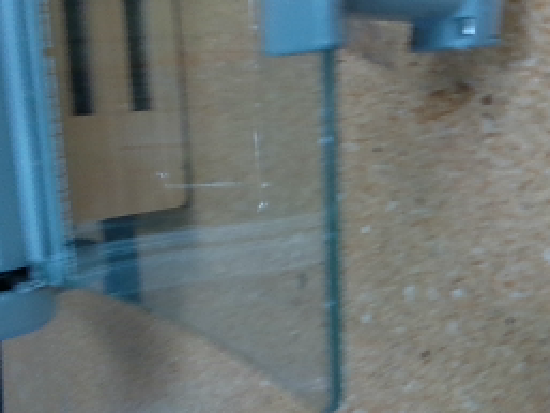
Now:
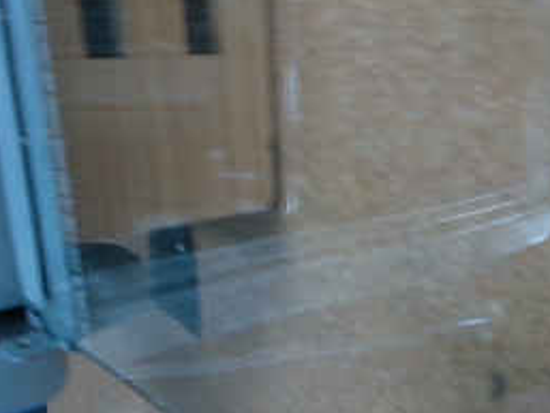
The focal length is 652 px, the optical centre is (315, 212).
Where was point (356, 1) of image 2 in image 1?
[227, 78]
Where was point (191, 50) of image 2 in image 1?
[136, 107]
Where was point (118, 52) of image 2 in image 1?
[93, 111]
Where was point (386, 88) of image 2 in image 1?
[244, 126]
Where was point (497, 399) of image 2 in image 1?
[302, 287]
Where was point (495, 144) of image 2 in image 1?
[291, 151]
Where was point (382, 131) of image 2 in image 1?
[244, 149]
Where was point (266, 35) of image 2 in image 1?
[181, 97]
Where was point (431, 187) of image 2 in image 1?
[267, 177]
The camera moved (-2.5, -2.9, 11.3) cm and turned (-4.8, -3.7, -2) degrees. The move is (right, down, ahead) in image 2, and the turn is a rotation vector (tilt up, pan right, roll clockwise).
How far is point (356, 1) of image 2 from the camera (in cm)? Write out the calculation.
Same point in image 1: (227, 78)
Lens distortion: small
Corrected for the turn = (227, 78) rotated by (4.8, 3.7, 2) degrees = (274, 19)
Parallax in x = 274 − 356 = -82 px
Pixels from centre = 274 − 315 = -41 px
Depth = (focal length × move right − pixels from centre × move ahead) / parallax = (652 × (-2.5) − (-41) × 11.3) / (-82) = (-1630 − (-463.3)) / (-82) = -1166.7 / (-82) = 14.2 cm
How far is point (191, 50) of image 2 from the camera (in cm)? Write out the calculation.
Same point in image 1: (136, 107)
Lens distortion: small
Corrected for the turn = (136, 107) rotated by (4.8, 3.7, 2) degrees = (183, 47)
Parallax in x = 183 − 191 = -8 px, too small to triangulate
Estimated depth ≈ 16.8 cm
